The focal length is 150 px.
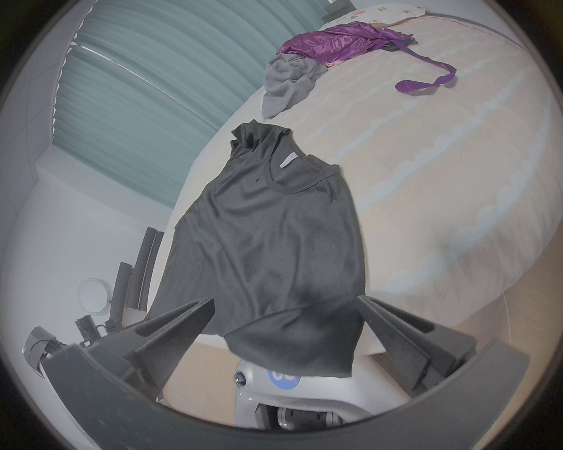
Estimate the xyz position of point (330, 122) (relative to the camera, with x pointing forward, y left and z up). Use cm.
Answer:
(20.7, -7.8, 16.4)

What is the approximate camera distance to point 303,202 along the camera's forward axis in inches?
6.92

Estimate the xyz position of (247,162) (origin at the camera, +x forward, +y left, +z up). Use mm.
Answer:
(305, 72, 133)

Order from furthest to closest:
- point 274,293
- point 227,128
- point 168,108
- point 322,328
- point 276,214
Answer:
point 168,108 → point 227,128 → point 276,214 → point 274,293 → point 322,328

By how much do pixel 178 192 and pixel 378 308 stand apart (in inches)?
102.84

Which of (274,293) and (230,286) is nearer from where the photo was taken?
(274,293)

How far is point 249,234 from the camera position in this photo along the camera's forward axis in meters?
0.216

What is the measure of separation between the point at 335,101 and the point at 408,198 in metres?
0.232

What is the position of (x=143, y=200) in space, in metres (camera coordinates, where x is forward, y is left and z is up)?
(1.899, 2.194, 0.391)

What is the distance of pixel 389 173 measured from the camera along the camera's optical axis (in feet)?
0.401

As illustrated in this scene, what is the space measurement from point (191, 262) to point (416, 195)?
422mm

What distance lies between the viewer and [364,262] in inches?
4.48

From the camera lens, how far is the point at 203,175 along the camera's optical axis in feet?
2.130

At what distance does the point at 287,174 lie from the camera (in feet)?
0.700

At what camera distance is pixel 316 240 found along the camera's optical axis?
0.149 m

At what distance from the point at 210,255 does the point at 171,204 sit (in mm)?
2625

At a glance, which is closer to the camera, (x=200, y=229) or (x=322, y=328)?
(x=322, y=328)

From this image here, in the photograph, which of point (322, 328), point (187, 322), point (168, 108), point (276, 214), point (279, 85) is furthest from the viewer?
point (168, 108)

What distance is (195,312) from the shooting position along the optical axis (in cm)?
6.8

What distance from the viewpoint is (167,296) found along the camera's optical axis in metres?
0.377

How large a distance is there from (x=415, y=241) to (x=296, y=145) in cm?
21.9

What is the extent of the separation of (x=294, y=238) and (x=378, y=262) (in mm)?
88

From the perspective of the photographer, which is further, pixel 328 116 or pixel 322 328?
pixel 328 116
